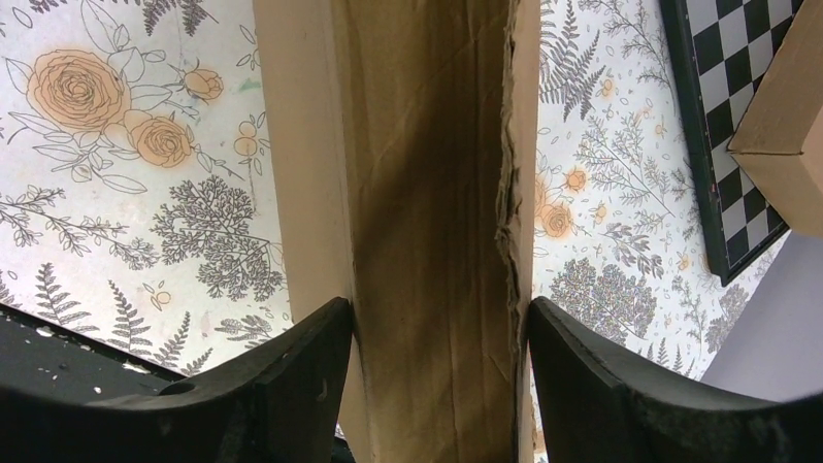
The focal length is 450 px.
Does 19 in of forward motion overshoot the cardboard at [802, 143], in terms of where the gripper's fingertips end up? True or false?
Answer:
True.
Does the chessboard at [724, 33] need to move down or up in the image so that it reaches the cardboard at [802, 143]?
Answer:
Down.
Say left or right: where is the gripper relative to the cardboard at [802, 143] in the picture?
Answer:
Left.
